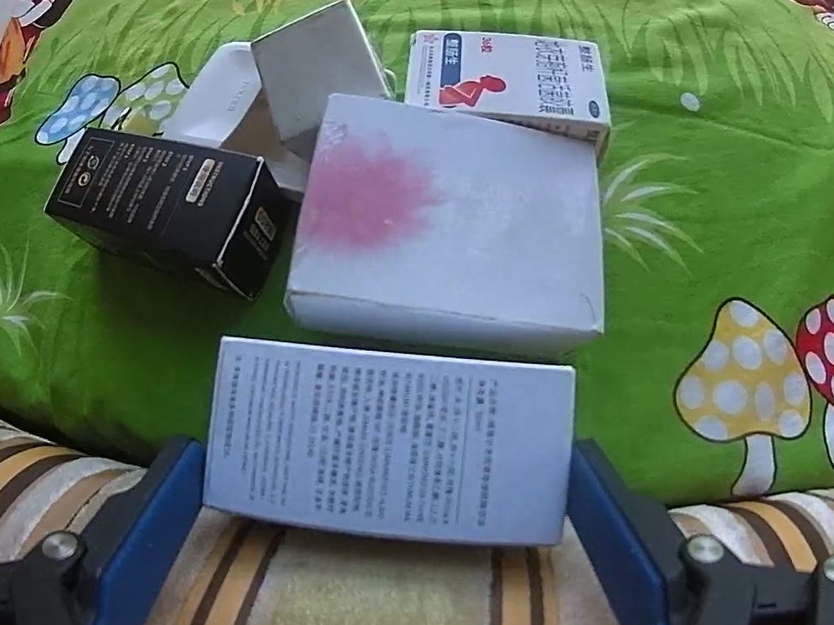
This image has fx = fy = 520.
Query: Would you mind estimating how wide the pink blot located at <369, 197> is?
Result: 1.5 inches
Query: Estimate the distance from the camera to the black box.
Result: 6.0 inches
